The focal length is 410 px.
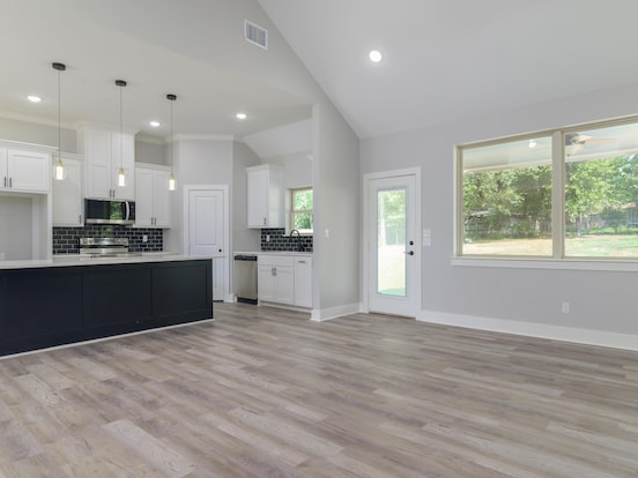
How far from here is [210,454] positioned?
2243mm

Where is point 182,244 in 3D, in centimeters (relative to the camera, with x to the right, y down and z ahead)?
(-246, 9, 749)

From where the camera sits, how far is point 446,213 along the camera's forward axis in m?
5.42

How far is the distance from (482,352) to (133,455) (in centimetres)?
322

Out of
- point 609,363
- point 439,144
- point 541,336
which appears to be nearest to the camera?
point 609,363

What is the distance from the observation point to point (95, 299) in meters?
4.71

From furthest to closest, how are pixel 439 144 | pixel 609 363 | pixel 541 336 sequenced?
pixel 439 144 > pixel 541 336 > pixel 609 363

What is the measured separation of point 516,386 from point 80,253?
6.51 m

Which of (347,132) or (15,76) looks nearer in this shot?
(15,76)

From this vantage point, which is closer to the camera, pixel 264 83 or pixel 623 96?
pixel 623 96

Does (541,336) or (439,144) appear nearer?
(541,336)

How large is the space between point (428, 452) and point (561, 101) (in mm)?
4142

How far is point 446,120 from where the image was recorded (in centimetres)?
543

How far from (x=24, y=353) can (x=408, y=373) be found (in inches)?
149

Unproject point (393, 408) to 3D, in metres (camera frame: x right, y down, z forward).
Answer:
(0.51, 1.16, 2.79)

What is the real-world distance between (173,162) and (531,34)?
5.98 metres

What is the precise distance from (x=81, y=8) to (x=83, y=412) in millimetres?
3251

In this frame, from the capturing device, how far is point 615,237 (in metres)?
4.29

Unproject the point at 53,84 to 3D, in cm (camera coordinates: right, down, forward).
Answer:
(-318, -185, 505)

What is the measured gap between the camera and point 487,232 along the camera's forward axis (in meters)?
5.25

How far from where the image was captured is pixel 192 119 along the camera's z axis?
6.55 meters

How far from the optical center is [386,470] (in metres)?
2.05

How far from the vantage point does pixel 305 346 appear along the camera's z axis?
4.41 meters
